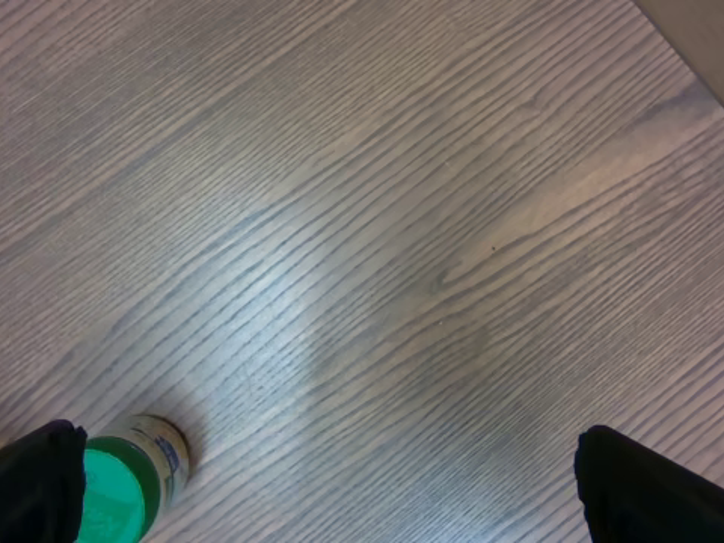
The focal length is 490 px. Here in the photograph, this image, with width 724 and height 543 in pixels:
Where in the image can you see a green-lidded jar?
[122, 483]

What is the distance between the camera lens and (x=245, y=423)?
347 millimetres

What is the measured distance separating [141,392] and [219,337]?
0.225ft

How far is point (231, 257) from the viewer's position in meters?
0.355

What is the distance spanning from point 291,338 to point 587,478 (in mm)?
278

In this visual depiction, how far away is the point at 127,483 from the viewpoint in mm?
256

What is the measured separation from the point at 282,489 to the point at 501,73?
1.145ft

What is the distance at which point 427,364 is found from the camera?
35.8 centimetres

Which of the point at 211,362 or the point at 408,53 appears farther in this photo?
the point at 408,53

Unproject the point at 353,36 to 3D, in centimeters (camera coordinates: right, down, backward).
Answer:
(-0.6, -17.9, -37.2)

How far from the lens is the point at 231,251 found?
35.5 cm

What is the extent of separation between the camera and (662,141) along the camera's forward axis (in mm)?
381

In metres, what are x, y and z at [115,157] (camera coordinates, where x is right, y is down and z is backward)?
(-0.183, -0.085, -0.354)

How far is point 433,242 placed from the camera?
36.4cm

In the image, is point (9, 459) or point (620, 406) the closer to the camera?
point (9, 459)

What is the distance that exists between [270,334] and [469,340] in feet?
0.476

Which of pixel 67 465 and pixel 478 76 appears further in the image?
pixel 478 76

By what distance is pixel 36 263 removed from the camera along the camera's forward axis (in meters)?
0.346
